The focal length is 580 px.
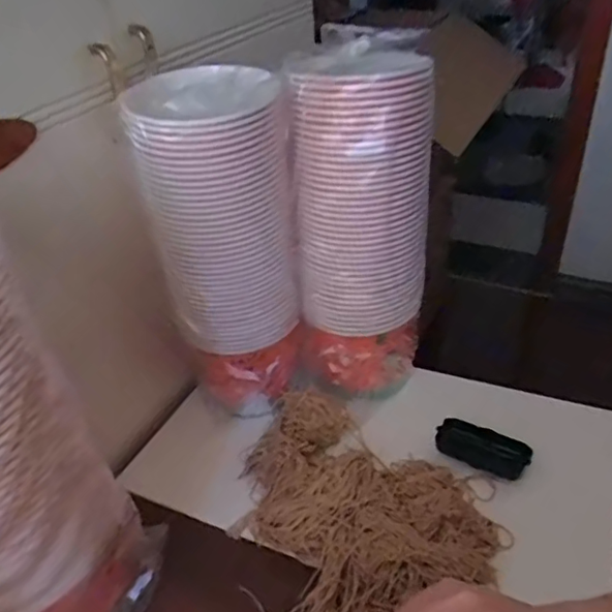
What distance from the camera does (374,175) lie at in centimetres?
61.5

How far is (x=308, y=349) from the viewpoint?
30.27 inches

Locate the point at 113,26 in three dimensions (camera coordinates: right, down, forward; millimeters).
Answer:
(-200, -290, 602)

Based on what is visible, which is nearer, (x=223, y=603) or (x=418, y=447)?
(x=223, y=603)

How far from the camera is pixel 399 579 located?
0.556 m

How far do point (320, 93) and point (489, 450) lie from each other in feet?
1.527

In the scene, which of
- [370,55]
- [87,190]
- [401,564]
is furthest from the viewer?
[87,190]

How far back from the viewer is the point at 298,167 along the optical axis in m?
0.638

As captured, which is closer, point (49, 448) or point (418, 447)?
point (49, 448)

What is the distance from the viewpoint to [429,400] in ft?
2.796

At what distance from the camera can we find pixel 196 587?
616mm

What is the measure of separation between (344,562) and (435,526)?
0.326ft

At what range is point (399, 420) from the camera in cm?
87.6

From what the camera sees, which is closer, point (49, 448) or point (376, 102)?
point (49, 448)

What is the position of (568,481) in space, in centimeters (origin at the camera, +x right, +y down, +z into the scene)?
(35.9, 24.0, 79.5)

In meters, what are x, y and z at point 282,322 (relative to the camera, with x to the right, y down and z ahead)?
(-0.029, 0.020, 0.716)

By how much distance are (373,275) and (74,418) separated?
377mm

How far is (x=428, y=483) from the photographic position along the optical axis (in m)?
0.663

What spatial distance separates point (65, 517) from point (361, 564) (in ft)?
0.915

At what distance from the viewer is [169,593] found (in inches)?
24.08

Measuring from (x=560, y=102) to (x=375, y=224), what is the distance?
0.725 feet

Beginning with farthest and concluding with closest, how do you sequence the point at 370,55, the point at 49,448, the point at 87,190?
the point at 87,190 > the point at 370,55 > the point at 49,448
